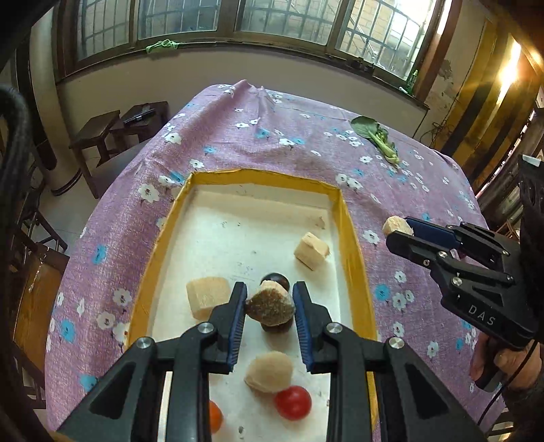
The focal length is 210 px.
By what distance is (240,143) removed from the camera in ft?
1.08

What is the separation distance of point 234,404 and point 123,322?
0.12 metres

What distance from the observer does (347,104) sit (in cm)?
105.2

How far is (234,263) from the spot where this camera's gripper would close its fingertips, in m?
0.09

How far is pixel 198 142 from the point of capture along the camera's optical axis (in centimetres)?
30.1

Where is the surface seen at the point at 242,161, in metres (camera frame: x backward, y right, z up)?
(-0.305, -0.040, 0.112)

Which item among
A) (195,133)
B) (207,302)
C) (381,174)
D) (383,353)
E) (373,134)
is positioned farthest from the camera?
(373,134)

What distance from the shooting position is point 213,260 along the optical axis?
0.21 meters

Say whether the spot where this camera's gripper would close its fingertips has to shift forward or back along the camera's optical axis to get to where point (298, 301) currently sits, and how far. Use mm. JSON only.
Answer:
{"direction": "back", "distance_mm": 25}

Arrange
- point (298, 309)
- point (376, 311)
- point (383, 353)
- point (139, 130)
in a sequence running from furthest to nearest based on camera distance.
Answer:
point (139, 130) > point (376, 311) > point (298, 309) > point (383, 353)

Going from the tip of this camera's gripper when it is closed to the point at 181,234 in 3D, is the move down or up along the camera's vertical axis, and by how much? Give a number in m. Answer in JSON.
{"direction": "up", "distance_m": 0.035}

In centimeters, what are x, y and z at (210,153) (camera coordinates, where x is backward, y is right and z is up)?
(-30.3, -9.2, 12.7)

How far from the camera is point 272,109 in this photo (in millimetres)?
436

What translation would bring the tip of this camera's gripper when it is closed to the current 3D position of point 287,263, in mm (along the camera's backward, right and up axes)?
(-91, 21, 4)

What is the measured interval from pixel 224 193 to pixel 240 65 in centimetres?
109.5

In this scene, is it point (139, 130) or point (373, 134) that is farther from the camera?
point (139, 130)

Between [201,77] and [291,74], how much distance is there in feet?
1.72

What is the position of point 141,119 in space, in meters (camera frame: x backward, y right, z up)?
(-0.860, -0.696, 0.628)

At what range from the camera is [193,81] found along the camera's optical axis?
0.94 metres

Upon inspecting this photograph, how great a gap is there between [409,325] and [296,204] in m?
0.22

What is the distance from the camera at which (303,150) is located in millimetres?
318

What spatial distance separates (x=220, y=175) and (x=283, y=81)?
110.1 centimetres

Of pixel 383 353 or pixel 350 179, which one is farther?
pixel 350 179

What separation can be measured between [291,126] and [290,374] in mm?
436

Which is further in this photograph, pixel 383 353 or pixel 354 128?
pixel 354 128

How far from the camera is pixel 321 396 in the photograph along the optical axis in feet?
0.47

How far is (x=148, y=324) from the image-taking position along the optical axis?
0.15 metres
